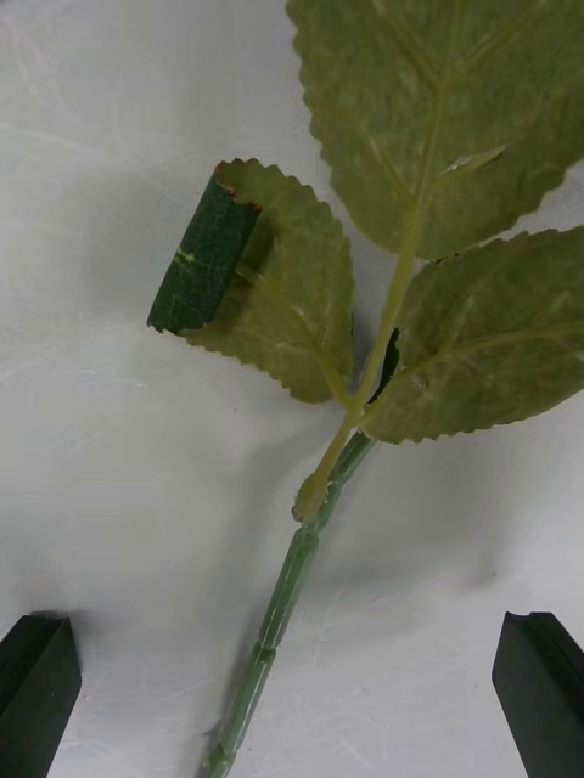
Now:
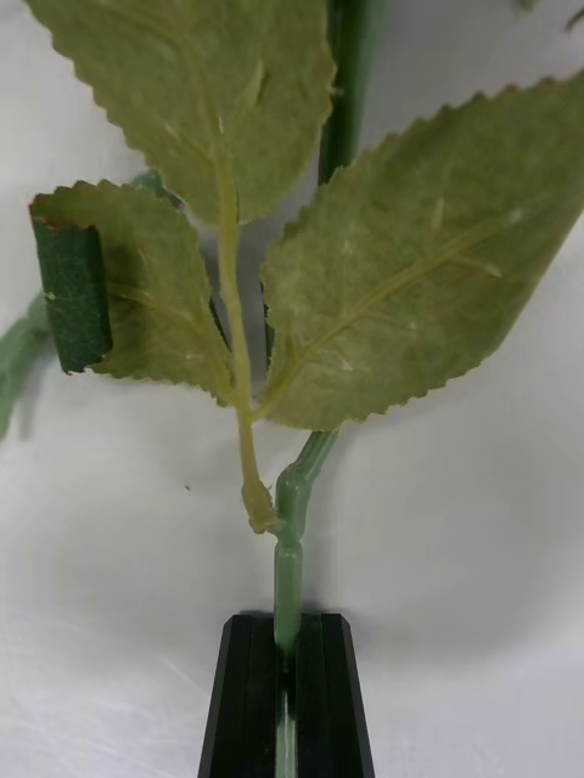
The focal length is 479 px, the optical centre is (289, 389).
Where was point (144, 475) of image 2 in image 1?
out of view
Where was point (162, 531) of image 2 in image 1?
out of view
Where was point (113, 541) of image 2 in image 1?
out of view
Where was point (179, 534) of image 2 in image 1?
out of view
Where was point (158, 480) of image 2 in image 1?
out of view
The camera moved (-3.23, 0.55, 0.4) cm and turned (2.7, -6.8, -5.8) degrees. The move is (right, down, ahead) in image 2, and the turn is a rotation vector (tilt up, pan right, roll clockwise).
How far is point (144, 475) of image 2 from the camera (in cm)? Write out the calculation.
In image 1: out of view, so can't triangulate
Depth by eye ~ 9.0 cm
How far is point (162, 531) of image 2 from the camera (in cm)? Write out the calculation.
In image 1: out of view, so can't triangulate
Depth by eye ~ 9.3 cm
